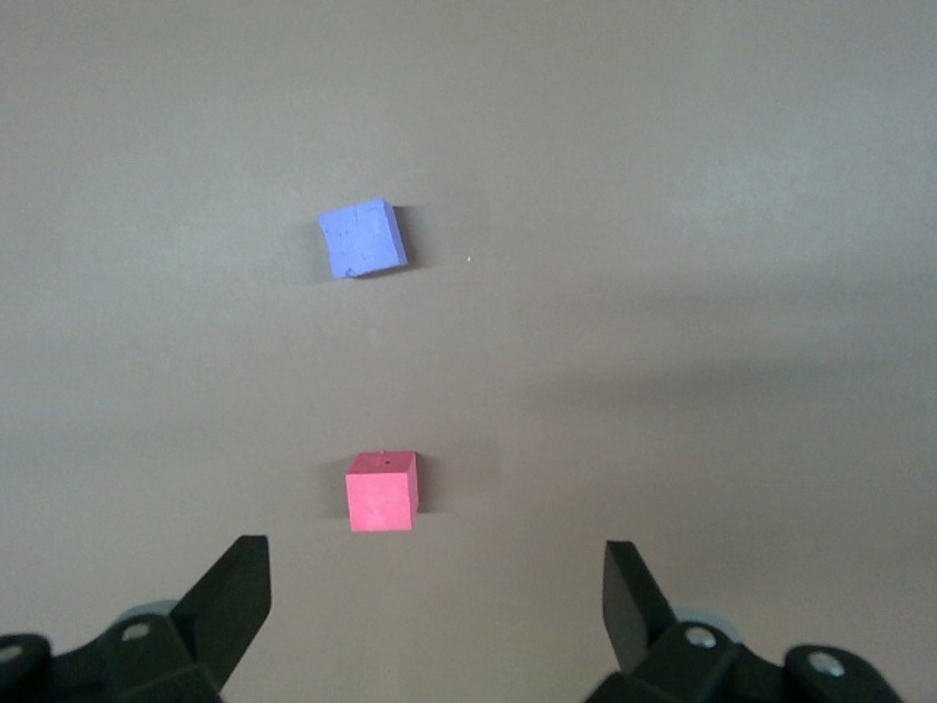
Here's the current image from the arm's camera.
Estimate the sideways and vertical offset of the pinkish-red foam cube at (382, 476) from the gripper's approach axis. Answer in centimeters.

left by 7.6 and down by 8.4

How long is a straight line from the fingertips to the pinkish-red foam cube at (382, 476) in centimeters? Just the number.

38.8

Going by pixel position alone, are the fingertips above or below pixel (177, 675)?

above

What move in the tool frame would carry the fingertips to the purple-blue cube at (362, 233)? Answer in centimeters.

left by 8.8, up by 14.2 and forward by 35.2

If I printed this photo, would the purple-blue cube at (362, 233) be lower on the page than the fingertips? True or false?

false

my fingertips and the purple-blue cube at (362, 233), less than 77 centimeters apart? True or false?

true

